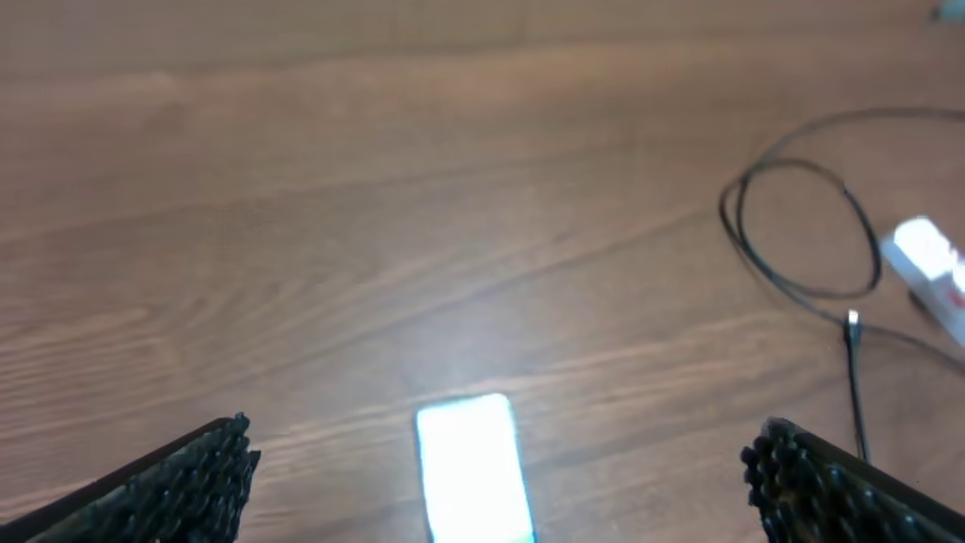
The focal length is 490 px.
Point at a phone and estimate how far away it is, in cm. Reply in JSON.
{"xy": [474, 487], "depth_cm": 36.9}
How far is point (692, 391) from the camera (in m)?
0.43
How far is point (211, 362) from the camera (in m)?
0.38
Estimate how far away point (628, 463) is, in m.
0.40
